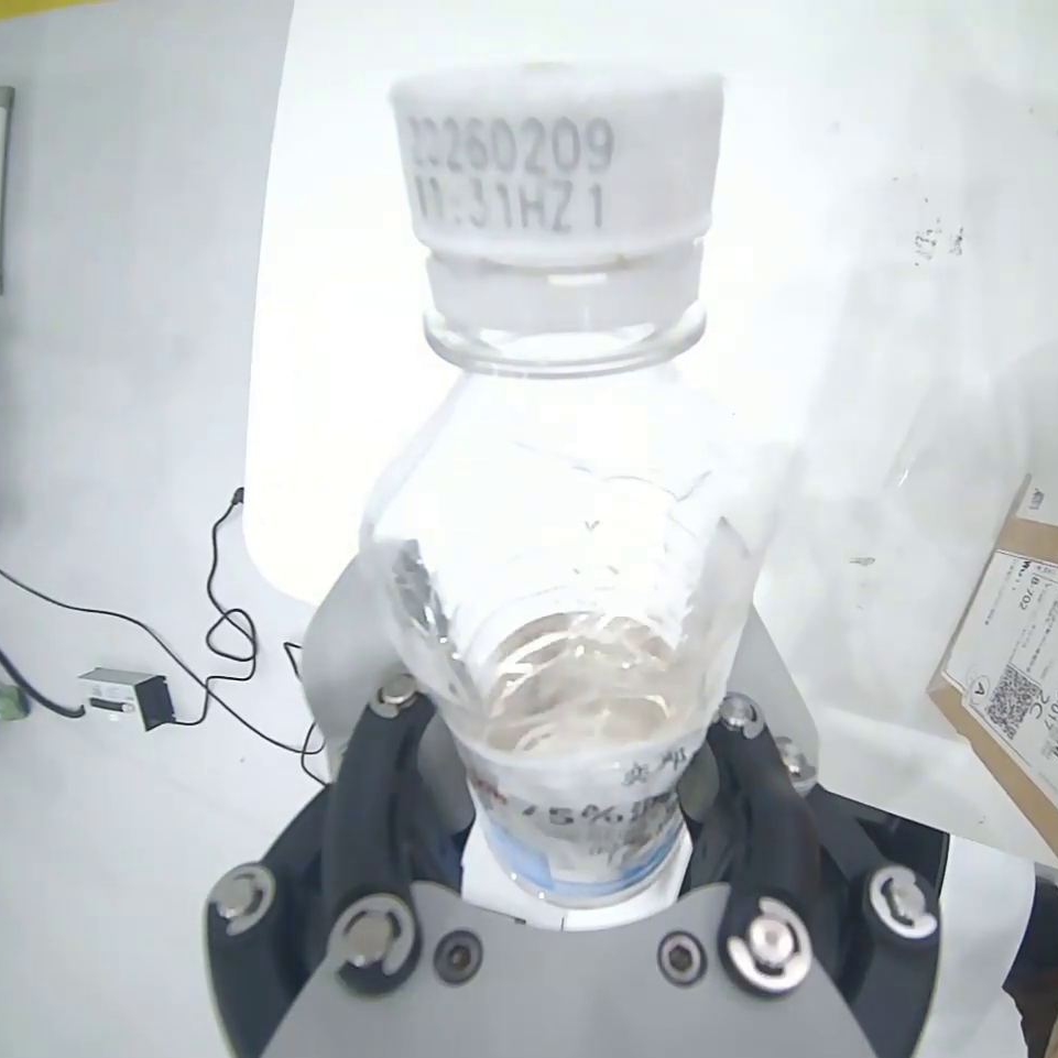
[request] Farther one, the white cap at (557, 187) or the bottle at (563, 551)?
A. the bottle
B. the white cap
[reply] A
